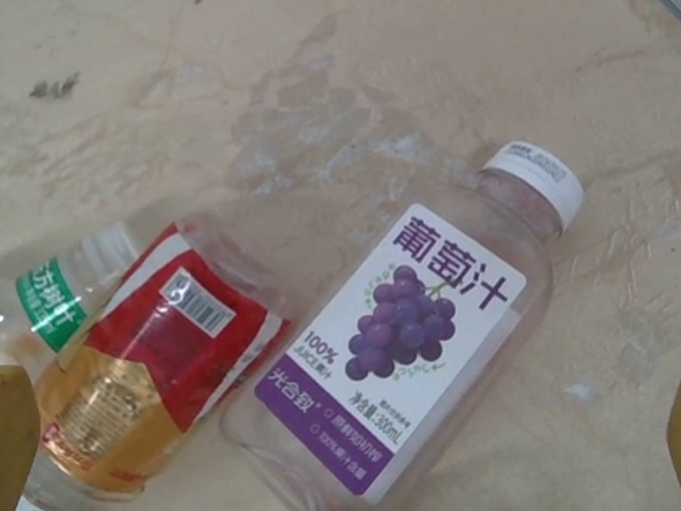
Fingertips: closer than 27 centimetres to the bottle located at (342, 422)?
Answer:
Yes
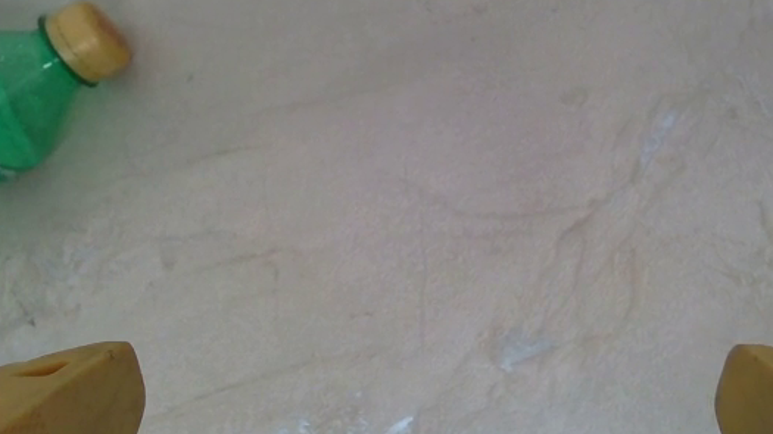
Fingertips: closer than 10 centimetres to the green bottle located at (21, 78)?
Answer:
No
